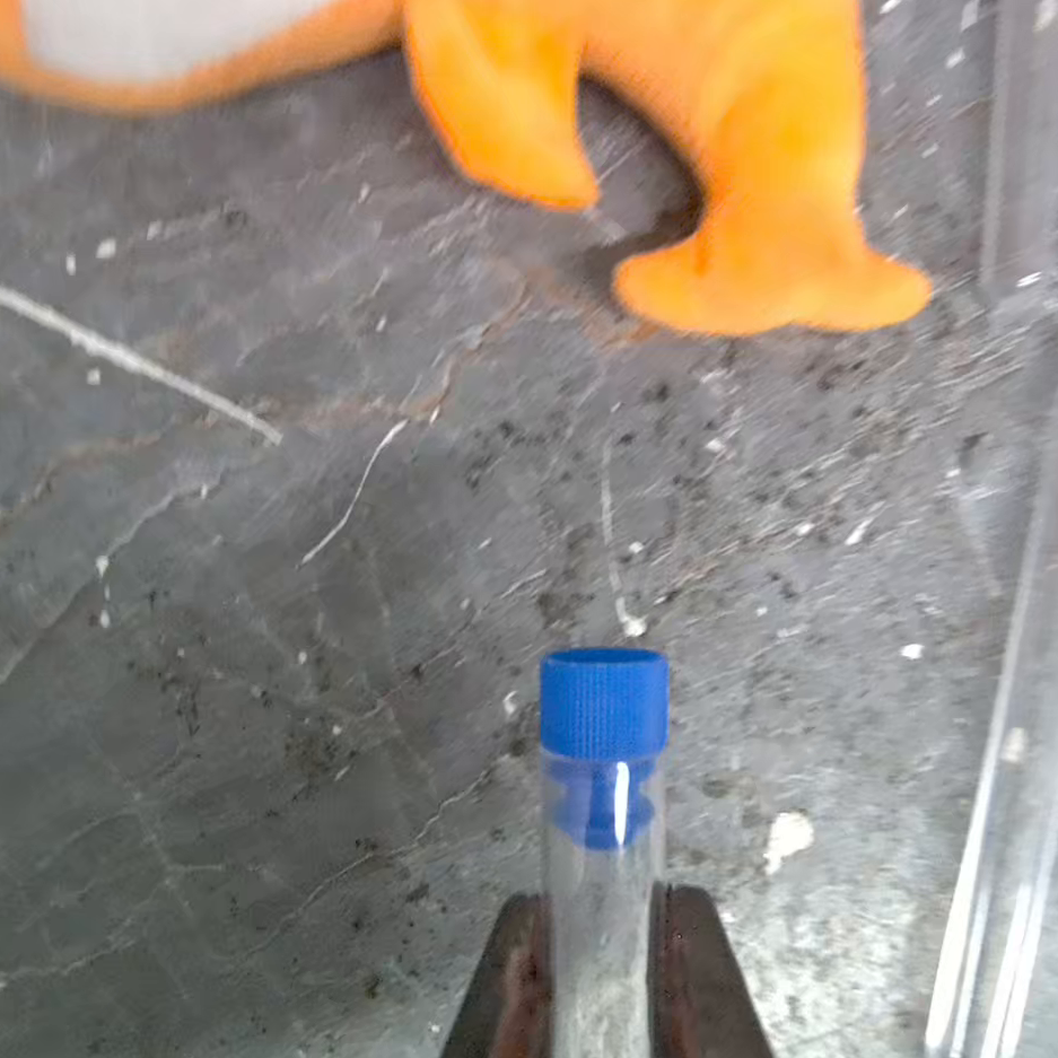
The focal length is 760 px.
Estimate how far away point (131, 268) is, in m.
0.155
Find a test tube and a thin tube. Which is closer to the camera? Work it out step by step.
Test tube: pixel (604, 690), depth ~ 8.9 cm
Thin tube: pixel (981, 990), depth ~ 15.4 cm
Comparison: 8.9 < 15.4
Closer: test tube
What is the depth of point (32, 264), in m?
0.153
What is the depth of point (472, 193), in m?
0.166
